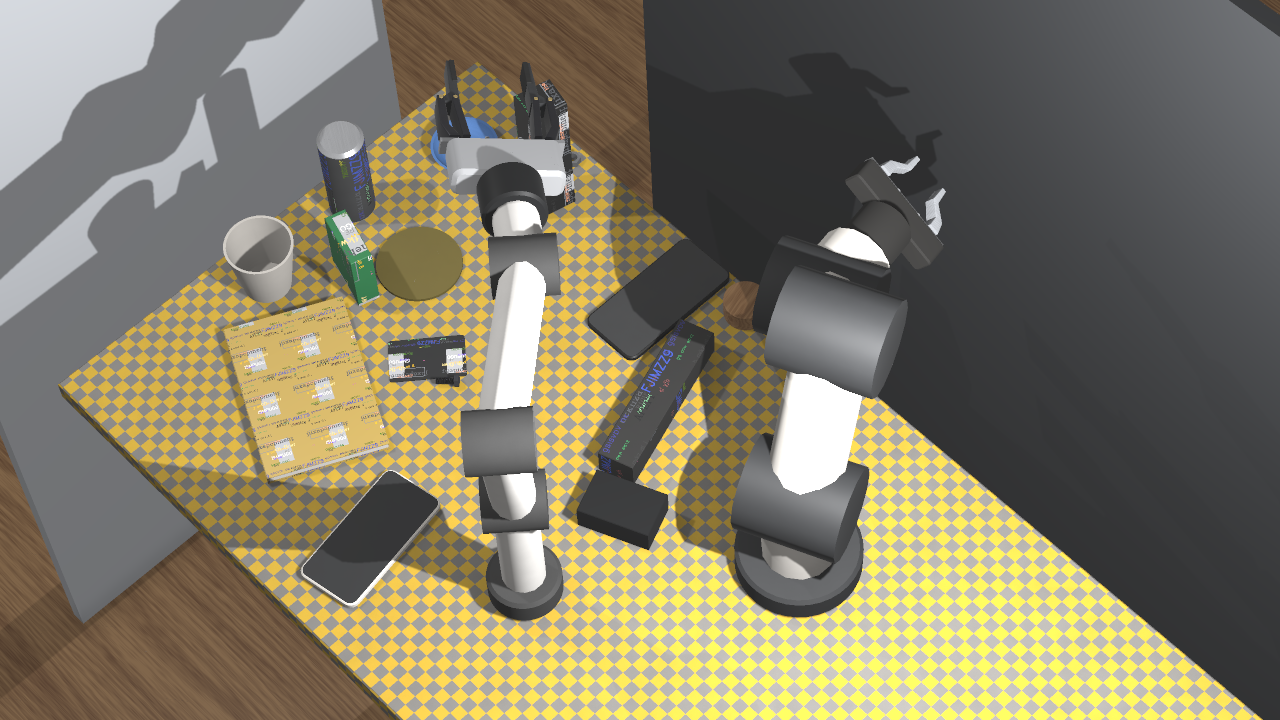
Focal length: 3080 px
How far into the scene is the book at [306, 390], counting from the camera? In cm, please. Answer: 340
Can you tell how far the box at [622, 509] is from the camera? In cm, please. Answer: 328
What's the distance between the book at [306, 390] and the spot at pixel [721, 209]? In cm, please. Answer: 87
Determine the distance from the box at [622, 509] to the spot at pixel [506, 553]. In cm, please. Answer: 17
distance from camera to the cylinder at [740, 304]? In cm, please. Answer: 342
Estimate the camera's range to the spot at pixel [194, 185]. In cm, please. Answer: 374
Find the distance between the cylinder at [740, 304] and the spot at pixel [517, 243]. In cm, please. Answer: 49
